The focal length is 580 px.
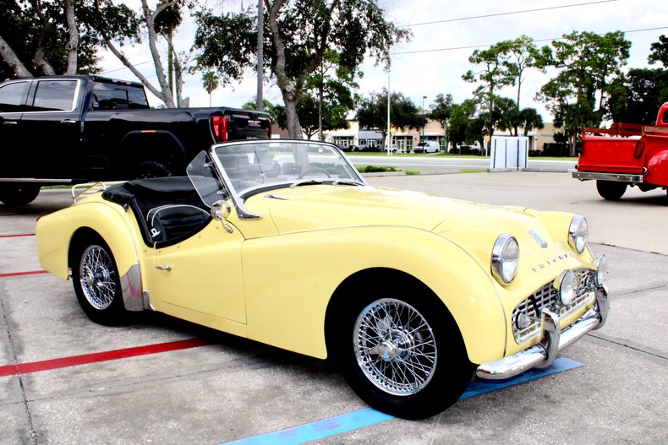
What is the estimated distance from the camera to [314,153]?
14.3 feet

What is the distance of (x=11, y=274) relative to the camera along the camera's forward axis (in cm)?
596

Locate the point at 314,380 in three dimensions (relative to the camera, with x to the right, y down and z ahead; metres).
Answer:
(-0.11, 0.94, 3.45)

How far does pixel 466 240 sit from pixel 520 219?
2.28 ft

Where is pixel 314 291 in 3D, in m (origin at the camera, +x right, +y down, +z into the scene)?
(-0.10, 0.37, 3.11)

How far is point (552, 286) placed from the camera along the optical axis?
303 centimetres

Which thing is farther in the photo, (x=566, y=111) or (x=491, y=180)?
(x=566, y=111)

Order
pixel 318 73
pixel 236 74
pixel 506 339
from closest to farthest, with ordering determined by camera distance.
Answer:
pixel 506 339
pixel 236 74
pixel 318 73

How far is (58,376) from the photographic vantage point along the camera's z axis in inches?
136

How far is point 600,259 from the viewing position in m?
3.50

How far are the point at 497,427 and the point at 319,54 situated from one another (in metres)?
23.0

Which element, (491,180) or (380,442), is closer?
(380,442)

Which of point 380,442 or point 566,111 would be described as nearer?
point 380,442

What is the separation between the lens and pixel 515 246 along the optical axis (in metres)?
2.80

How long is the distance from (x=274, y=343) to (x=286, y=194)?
0.96m

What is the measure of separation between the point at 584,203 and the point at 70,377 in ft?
36.9

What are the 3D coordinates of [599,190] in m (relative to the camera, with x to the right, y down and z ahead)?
(5.95, -0.72, 12.99)

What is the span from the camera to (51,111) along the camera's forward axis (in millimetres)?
9398

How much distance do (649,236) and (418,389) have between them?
6854 millimetres

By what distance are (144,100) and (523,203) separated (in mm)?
7831

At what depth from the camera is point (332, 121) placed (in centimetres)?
5497

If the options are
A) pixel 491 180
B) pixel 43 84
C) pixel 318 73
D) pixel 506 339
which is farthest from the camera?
pixel 318 73

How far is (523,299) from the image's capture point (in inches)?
108
